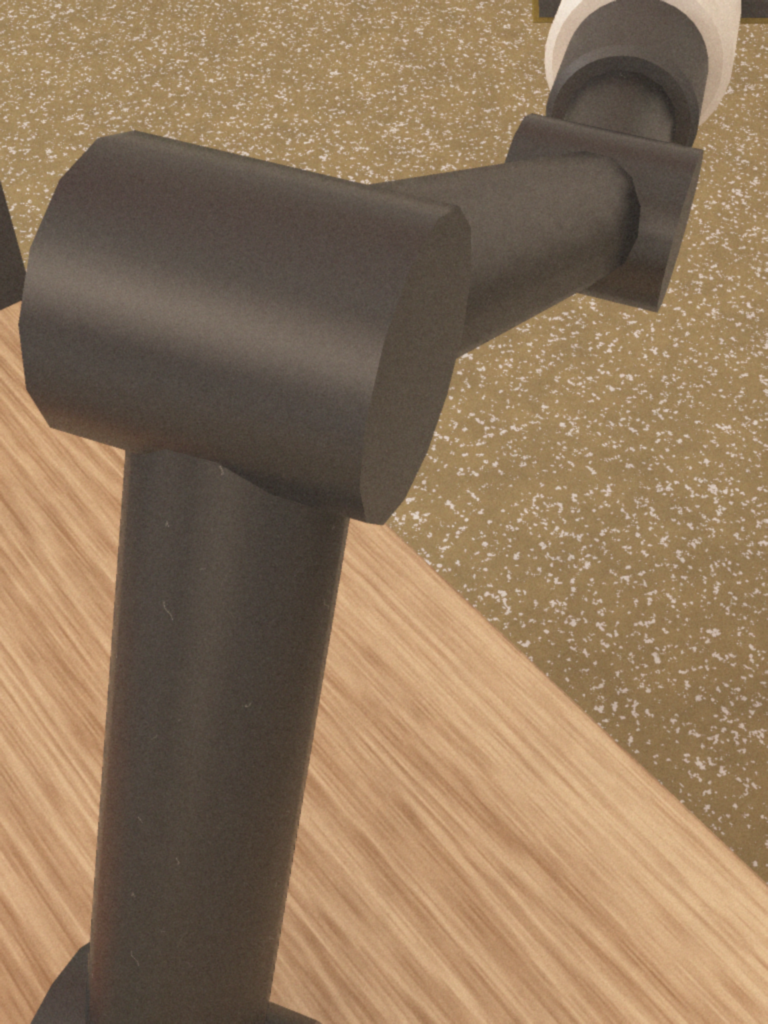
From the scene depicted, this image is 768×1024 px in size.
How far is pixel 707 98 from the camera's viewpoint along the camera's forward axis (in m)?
0.517

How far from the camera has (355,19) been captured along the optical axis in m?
2.140

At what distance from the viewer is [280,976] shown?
41.5 cm

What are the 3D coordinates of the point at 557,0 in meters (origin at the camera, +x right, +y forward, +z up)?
(0.082, 0.567, 0.241)

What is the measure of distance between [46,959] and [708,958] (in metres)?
0.230

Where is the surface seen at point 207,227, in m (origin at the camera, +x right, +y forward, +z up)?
(-0.028, 0.193, 0.045)

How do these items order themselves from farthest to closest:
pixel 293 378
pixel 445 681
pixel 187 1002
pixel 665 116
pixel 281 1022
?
pixel 445 681 > pixel 665 116 > pixel 281 1022 > pixel 187 1002 > pixel 293 378

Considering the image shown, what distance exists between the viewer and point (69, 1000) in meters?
0.294

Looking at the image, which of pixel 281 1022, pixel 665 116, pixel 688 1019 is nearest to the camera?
pixel 281 1022

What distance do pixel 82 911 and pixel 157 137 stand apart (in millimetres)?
306

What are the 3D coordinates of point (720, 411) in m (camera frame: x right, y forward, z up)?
(0.426, 1.525, 0.127)

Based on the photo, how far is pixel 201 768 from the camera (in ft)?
0.771

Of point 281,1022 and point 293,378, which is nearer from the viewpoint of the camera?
point 293,378

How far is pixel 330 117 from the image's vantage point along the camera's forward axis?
194.2 centimetres

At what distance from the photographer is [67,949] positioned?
420mm

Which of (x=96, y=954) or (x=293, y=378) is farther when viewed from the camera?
(x=96, y=954)

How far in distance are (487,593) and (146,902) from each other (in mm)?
1101

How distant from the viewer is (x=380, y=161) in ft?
6.119

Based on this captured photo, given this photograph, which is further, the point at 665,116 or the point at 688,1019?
the point at 665,116

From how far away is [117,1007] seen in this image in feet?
0.881

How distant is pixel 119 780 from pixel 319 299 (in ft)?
0.376

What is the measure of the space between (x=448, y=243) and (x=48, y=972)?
31.9cm

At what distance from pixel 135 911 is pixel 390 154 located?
1746 mm
